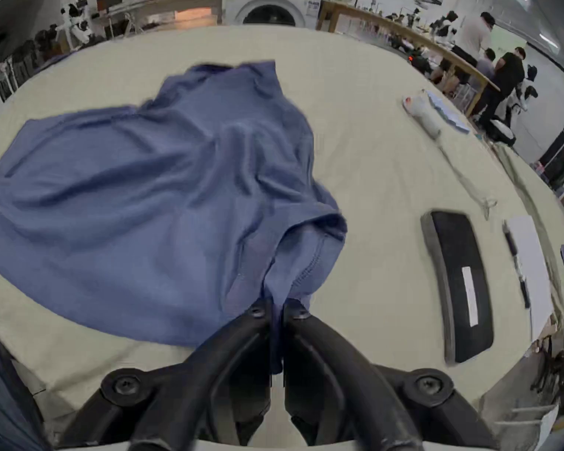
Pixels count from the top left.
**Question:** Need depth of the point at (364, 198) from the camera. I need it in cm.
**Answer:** The point at (364, 198) lies at roughly 20.2 centimeters from the camera.

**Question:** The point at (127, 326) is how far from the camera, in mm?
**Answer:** The z-distance from the camera to the point at (127, 326) is 107 millimeters.

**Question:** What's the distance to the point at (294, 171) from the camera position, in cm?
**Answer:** From the lens, the point at (294, 171) is about 18.4 centimeters away.

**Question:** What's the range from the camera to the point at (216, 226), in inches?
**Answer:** In camera coordinates, the point at (216, 226) has a depth of 5.8 inches.

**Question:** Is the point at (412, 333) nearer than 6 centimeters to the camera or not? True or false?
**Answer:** false

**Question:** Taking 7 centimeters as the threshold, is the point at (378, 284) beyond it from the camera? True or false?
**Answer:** true

